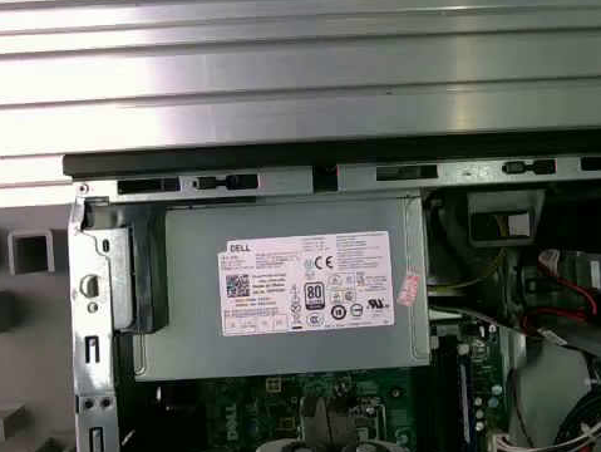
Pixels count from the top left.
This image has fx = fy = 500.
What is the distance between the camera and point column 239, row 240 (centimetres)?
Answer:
Roughly 22.3 centimetres from the viewpoint.
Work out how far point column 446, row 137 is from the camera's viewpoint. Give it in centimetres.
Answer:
About 21.6 centimetres.
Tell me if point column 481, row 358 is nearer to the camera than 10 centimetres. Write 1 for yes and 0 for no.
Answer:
0
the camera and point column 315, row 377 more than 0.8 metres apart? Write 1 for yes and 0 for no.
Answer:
0
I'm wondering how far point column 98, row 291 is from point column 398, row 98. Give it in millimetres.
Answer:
Estimated: 271 millimetres.
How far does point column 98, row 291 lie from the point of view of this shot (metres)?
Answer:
0.208 metres.
